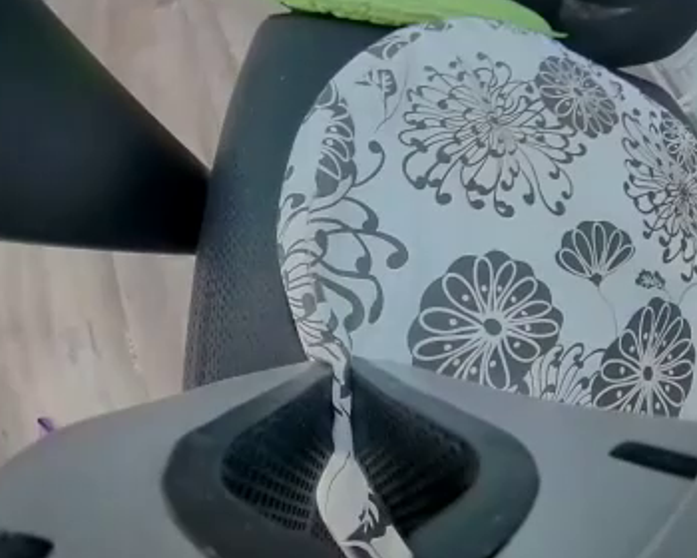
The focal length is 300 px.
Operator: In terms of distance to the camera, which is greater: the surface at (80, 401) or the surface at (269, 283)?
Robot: The surface at (80, 401)
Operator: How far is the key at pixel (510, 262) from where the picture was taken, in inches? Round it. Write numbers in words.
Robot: Not visible
